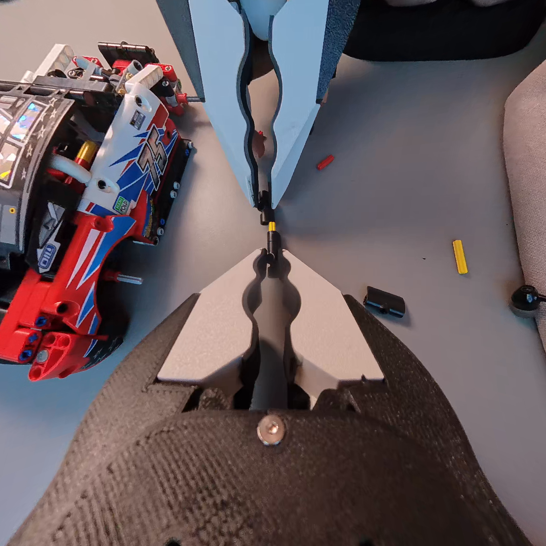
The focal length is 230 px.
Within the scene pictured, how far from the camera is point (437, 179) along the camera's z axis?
0.578 feet

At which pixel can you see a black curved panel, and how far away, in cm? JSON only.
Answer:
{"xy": [383, 301], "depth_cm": 14.7}

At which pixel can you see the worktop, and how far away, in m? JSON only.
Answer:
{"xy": [384, 148], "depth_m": 0.186}

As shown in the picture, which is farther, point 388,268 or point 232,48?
point 388,268

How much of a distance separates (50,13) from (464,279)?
478 mm

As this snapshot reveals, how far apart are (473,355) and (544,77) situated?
19.3 centimetres

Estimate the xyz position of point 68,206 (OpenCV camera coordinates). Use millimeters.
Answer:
(-107, -35, 121)

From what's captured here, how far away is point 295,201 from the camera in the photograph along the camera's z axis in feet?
0.58

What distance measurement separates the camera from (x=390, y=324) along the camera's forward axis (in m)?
0.15

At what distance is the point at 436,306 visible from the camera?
0.15 m

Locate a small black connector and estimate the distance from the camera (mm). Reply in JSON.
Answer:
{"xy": [272, 241], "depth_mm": 155}

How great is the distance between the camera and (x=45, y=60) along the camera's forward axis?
0.16m

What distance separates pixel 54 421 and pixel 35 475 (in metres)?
0.03

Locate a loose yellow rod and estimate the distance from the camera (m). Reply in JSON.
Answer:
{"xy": [459, 256], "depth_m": 0.155}

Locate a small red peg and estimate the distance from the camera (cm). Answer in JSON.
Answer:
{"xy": [326, 162], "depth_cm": 17.9}

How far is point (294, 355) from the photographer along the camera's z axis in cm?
7.1

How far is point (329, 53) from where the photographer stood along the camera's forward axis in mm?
110

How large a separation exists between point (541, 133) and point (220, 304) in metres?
0.24

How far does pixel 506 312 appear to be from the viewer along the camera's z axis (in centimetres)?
14.8

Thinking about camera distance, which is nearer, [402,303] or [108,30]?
[402,303]

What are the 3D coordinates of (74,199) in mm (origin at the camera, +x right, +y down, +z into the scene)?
(-107, -39, 123)

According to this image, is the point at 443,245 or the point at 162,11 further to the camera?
the point at 443,245
